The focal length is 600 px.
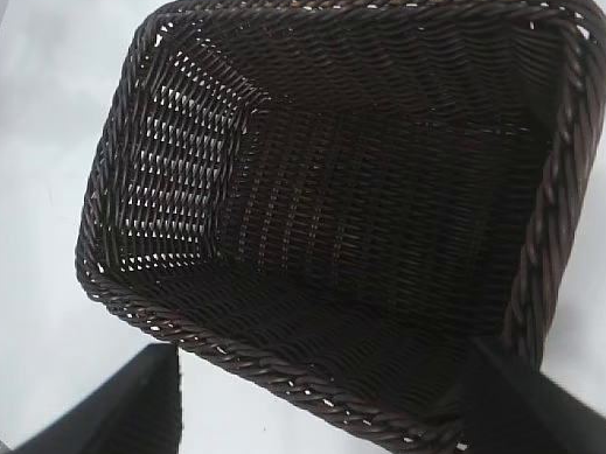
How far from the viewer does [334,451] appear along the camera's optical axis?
347 mm

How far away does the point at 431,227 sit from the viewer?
0.34 m

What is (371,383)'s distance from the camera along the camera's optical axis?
25.6cm

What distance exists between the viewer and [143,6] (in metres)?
0.58

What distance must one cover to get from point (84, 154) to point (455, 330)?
41.0 centimetres

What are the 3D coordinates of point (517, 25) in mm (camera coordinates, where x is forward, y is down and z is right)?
(239, -80, 85)

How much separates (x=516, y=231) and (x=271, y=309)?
0.458 feet

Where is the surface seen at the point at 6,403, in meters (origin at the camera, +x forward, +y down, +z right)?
(0.548, 0.159, -0.267)

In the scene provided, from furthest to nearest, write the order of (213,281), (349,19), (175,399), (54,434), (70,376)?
(70,376), (213,281), (349,19), (175,399), (54,434)

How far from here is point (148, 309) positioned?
325mm

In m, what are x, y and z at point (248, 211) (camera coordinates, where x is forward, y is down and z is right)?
(0.414, -0.011, -0.038)

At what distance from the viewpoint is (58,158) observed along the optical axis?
0.60 metres

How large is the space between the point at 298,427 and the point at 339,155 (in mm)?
172

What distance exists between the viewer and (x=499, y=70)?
0.914 feet

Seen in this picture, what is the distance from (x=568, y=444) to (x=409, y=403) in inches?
6.62

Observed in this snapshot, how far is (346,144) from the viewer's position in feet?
1.27

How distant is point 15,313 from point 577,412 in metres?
0.58

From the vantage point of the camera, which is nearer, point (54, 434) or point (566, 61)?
point (54, 434)

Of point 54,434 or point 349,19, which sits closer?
point 54,434

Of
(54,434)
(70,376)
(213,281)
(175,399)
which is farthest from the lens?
(70,376)

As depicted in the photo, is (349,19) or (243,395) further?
(243,395)

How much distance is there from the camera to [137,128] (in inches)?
15.25

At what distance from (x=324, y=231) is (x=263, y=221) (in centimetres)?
4.9
